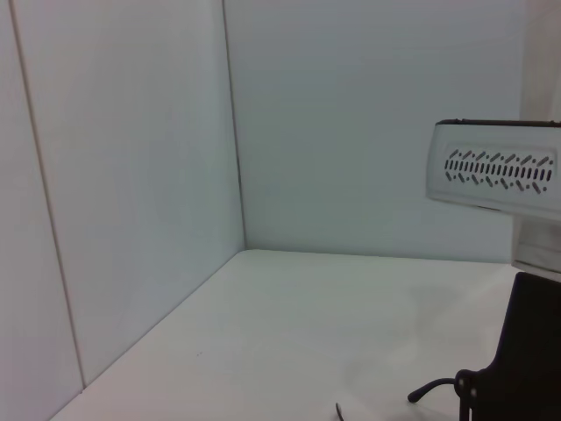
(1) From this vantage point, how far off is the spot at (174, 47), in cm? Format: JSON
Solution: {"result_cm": 63.4}
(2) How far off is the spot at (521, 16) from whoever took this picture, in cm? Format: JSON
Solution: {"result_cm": 63.9}
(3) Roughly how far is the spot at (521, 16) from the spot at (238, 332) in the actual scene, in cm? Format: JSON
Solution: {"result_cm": 50.0}
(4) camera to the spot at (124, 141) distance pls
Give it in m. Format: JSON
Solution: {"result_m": 0.560}
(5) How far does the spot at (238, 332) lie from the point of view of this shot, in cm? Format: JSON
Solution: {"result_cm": 61.7}
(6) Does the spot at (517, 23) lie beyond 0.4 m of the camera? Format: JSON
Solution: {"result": true}
